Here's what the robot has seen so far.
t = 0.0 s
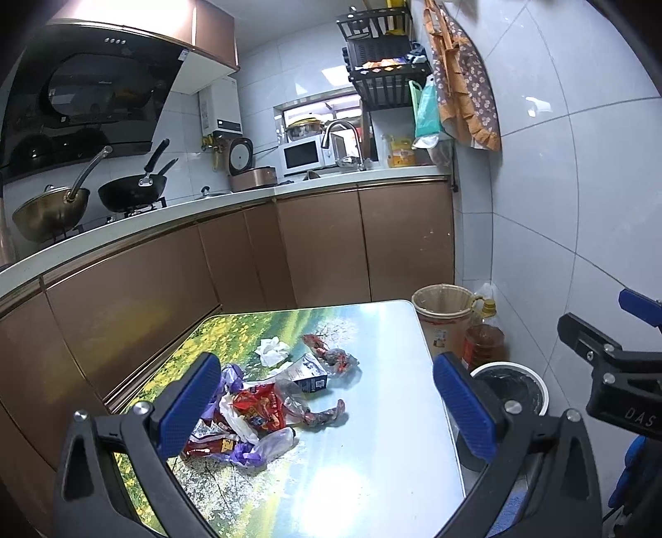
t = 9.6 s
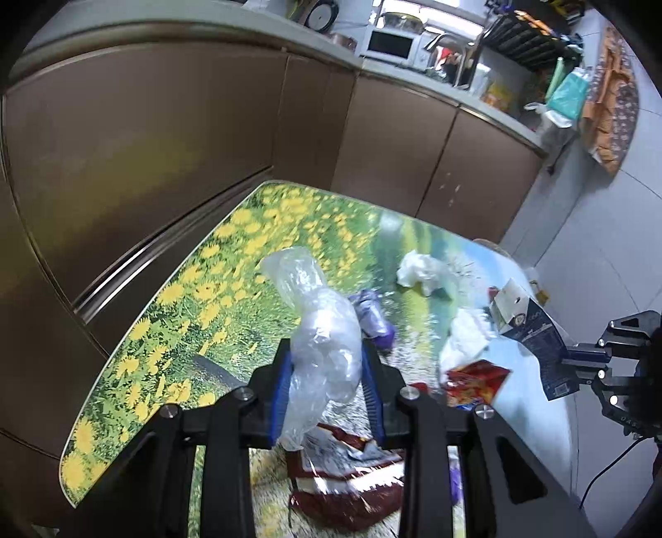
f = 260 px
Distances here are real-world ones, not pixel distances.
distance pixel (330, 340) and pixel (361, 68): Around 115.9 cm.
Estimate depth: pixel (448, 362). Approximately 25.2 cm.
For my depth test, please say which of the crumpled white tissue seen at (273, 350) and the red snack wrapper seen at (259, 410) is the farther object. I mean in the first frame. The crumpled white tissue, I'd say.
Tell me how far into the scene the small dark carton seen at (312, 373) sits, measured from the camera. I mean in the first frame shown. The small dark carton seen at (312, 373) sits about 37.8 cm away.
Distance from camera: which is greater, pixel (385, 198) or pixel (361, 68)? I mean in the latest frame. Pixel (385, 198), I'd say.
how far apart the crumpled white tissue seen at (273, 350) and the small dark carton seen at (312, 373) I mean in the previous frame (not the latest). 11.9 cm
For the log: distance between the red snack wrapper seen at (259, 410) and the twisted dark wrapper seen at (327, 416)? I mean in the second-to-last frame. roughly 9.2 cm
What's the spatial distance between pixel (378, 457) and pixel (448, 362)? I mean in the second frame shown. That's roughly 14.1 cm.
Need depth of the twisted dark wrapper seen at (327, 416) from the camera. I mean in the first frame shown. 31.1 cm from the camera.
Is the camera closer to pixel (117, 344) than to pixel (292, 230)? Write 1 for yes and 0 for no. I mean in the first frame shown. 1
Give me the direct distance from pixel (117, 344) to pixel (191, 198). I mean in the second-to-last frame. About 119.3 cm, straight-line.
